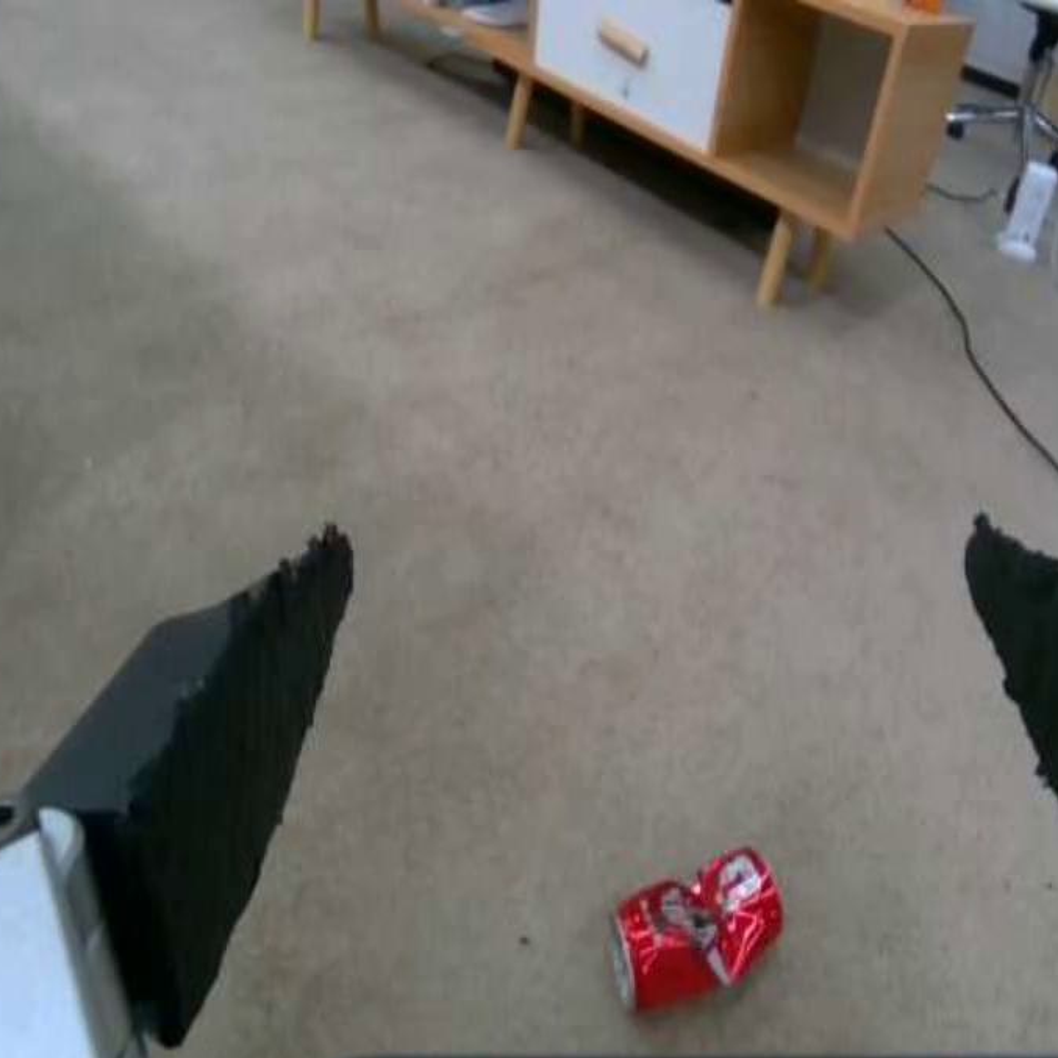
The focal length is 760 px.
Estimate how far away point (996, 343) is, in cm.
144.9
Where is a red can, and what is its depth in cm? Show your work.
Location: (697, 946)
Edges: (616, 968), (780, 897)
Apparent size = √((780 - 616)² + (968 - 897)²) = 179 px
Real size ≈ 12.7 cm
Distance = focal length · real size / apparent size = 760 · 12.7 / 179 = 53.9 cm
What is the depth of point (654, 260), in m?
1.427
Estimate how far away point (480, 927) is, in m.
0.561
